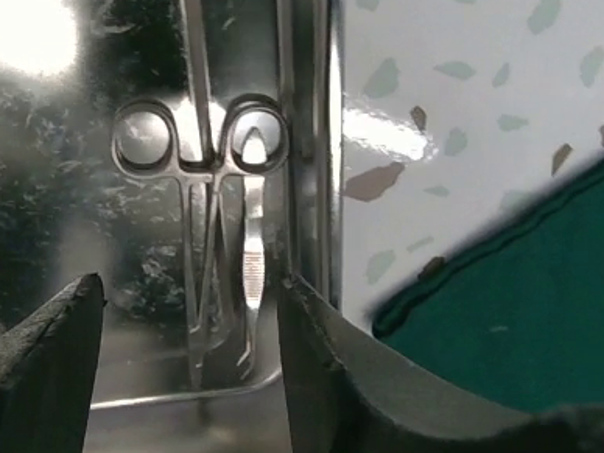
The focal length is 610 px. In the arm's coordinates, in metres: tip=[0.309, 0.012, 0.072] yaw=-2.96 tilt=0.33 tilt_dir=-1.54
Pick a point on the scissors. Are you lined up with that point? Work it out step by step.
Scissors: pixel (251, 151)
Going straight down, the gripper lands at: (188, 168)
Offset right in the picture ≈ 0.021 m
Offset up in the picture ≈ 0.004 m
Picture right, in the arm's axes = (cos(yaw), sin(yaw)) = (cos(-2.96), sin(-2.96)) = (-0.984, -0.181)
Picture up, in the arm's axes = (-sin(yaw), cos(yaw)) = (0.181, -0.984)
Move = offset right × picture right + offset up × picture up = 0.021 × (-0.984, -0.181) + 0.004 × (0.181, -0.984) = (-0.020, -0.008) m
Target = tip + move = (0.309, 0.012) + (-0.020, -0.008) = (0.289, 0.004) m
Length of the move = √((-0.020)² + (-0.008)²) = 0.022 m
Lined up (within 0.02 m)? 0.022 ≥ 0.02, so no
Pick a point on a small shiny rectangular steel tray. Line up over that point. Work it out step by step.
Small shiny rectangular steel tray: pixel (30, 36)
Going straight down, the gripper lands at: (188, 168)
Offset right in the picture ≈ -0.045 m
Offset up in the picture ≈ 0.044 m
Picture right, in the arm's axes = (cos(yaw), sin(yaw)) = (cos(-2.96), sin(-2.96)) = (-0.984, -0.181)
Picture up, in the arm's axes = (-sin(yaw), cos(yaw)) = (0.181, -0.984)
Move = offset right × picture right + offset up × picture up = -0.045 × (-0.984, -0.181) + 0.044 × (0.181, -0.984) = (0.052, -0.035) m
Target = tip + move = (0.309, 0.012) + (0.052, -0.035) = (0.361, -0.023) m
Length of the move = √(0.052² + (-0.035)²) = 0.063 m
Lined up already (within 0.02 m)? 0.063 ≥ 0.02, so no
